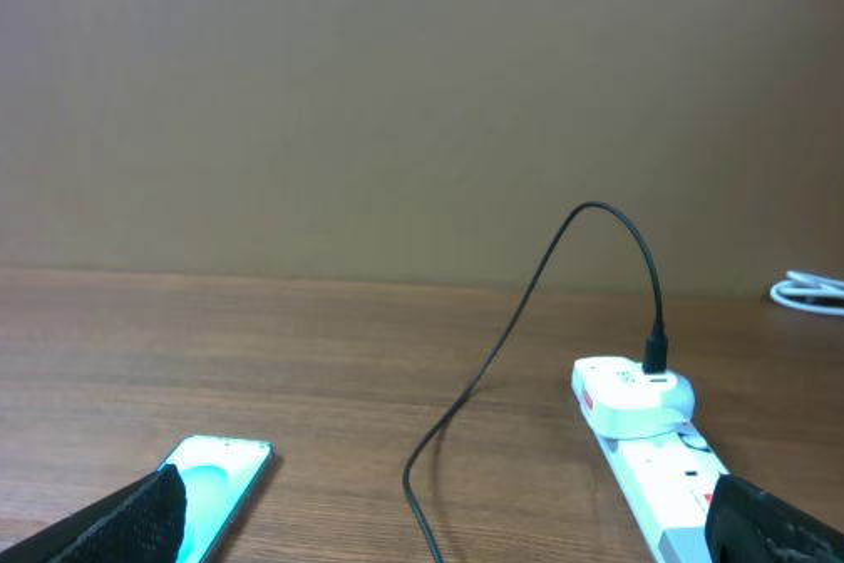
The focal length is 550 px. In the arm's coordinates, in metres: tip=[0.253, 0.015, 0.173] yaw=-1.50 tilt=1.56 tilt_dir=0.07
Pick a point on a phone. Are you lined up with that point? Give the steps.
Phone: pixel (223, 463)
Where the gripper would land if it went straight down: below the image
Gap right in the image ~ -0.147 m
Gap up in the image ~ 0.205 m
Image right, in the arm's axes = (cos(yaw), sin(yaw)) = (cos(-1.50), sin(-1.50)) = (0.071, -0.997)
Image up, in the arm's axes = (-sin(yaw), cos(yaw)) = (0.997, 0.071)
Move = gap right * image right + gap up * image up = -0.147 * (0.071, -0.997) + 0.205 * (0.997, 0.071) = (0.194, 0.161) m
New position = tip + move = (0.253, 0.015) + (0.194, 0.161) = (0.447, 0.176) m
Length of the move = sqrt(0.194**2 + 0.161**2) = 0.252 m
Lined up (within 0.02 m)? 0.252 >= 0.02, so no
